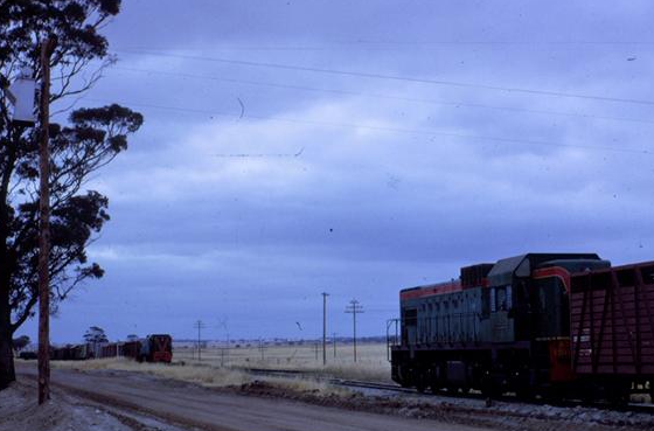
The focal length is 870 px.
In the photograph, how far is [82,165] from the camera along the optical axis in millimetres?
41531

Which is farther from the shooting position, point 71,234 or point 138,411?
point 71,234

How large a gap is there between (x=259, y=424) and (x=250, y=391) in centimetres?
1671

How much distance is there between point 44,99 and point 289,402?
1360 cm

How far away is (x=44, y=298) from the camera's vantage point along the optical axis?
88.5ft

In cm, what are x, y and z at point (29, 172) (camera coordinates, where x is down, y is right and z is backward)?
(-201, -1377, -4146)

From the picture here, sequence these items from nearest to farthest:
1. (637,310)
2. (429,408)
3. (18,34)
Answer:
(637,310) → (429,408) → (18,34)

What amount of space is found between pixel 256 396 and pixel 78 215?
543 inches

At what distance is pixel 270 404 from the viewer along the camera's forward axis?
102ft

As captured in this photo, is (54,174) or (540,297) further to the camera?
(54,174)

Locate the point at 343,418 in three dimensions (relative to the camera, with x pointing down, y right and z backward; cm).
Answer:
(574, 49, -2470)

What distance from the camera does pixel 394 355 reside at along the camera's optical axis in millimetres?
39369

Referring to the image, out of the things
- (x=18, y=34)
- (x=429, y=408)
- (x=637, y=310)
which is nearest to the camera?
(x=637, y=310)

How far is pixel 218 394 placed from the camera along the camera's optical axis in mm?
39132

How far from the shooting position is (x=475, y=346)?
3024 cm

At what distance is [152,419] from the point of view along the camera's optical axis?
24.5 m

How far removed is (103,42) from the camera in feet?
129

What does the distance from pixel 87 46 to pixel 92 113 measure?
354cm

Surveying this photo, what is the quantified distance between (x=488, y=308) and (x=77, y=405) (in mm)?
13838

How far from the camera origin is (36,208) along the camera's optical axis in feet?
139

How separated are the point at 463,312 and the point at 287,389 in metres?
10.6

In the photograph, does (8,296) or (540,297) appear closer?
(540,297)

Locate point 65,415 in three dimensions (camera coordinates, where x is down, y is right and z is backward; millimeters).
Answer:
(5252, -6845, -23461)
